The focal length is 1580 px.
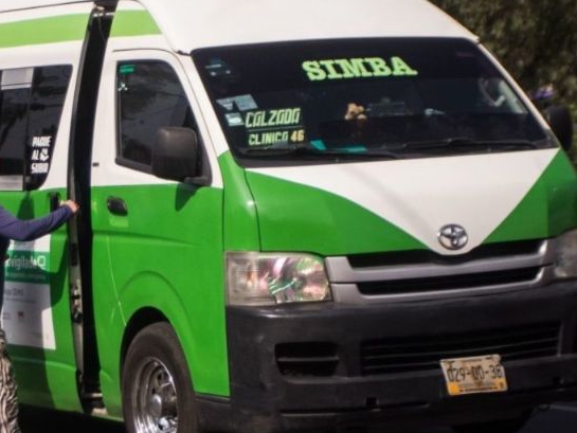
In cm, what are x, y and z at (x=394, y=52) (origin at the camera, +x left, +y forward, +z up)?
(-55, 822, 85)

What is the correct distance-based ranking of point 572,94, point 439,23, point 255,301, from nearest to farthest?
point 255,301 → point 439,23 → point 572,94

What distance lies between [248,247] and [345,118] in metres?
1.02

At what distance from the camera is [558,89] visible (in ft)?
125

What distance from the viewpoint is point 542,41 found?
36.7 meters

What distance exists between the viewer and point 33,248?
347 inches

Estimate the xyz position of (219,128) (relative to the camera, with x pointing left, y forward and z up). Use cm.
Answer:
(33, 755, 42)

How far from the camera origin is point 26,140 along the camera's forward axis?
8.97 metres

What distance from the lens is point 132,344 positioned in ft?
26.0

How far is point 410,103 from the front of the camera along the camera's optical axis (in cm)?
799

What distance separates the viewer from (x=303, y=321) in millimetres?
7023

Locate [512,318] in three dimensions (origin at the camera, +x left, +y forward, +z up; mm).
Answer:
(-1034, 7350, -469)

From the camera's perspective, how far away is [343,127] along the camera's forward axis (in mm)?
7757

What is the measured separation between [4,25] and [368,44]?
8.03 feet

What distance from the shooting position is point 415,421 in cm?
729

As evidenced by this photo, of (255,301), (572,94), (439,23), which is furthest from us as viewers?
(572,94)

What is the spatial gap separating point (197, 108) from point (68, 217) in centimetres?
95

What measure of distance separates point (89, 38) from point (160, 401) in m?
2.08

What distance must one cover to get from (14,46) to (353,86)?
238 cm

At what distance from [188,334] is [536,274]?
1.67 meters

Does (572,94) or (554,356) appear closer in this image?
(554,356)
